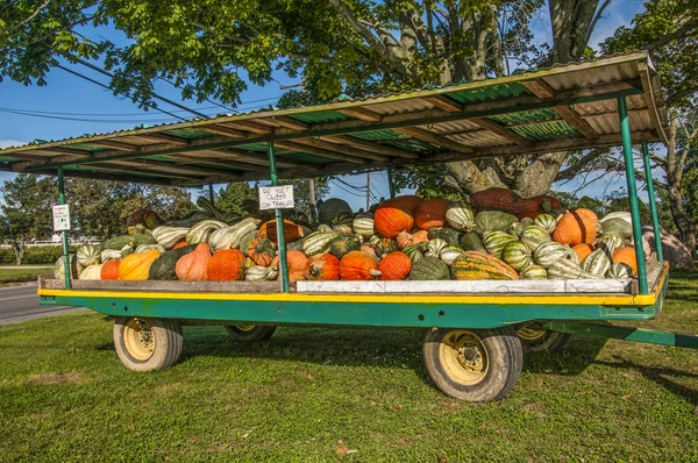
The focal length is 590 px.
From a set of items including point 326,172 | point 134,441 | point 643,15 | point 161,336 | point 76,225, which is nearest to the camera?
point 134,441

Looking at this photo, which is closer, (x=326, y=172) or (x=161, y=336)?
(x=161, y=336)

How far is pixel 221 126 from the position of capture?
568 cm

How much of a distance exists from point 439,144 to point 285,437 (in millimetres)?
3933

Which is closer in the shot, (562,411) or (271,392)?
(562,411)

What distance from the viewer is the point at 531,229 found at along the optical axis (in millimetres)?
5871

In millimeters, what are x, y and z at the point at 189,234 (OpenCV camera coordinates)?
(-1999, 36, 7434)

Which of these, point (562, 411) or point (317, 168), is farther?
point (317, 168)

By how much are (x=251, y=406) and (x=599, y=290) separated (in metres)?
3.17

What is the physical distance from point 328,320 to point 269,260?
1436 millimetres

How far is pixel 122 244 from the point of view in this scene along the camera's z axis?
7.96 metres

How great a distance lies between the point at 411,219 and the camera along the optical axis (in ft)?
21.5

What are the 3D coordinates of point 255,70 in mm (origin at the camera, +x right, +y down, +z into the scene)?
(-2036, -3502, 12930)

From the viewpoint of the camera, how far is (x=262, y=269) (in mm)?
6461

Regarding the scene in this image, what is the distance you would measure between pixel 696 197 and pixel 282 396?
2581 cm

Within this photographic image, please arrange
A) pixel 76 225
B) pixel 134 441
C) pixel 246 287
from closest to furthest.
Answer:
pixel 134 441 < pixel 246 287 < pixel 76 225

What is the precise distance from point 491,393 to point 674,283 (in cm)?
1055

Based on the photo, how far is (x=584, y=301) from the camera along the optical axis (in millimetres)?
4430

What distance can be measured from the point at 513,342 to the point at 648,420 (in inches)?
45.1

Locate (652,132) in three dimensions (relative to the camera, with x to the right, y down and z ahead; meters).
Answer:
(3.32, -1.09, 6.51)

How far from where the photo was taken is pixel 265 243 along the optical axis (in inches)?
263

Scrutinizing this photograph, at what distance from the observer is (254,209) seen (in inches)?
331

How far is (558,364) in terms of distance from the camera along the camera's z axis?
6305 millimetres
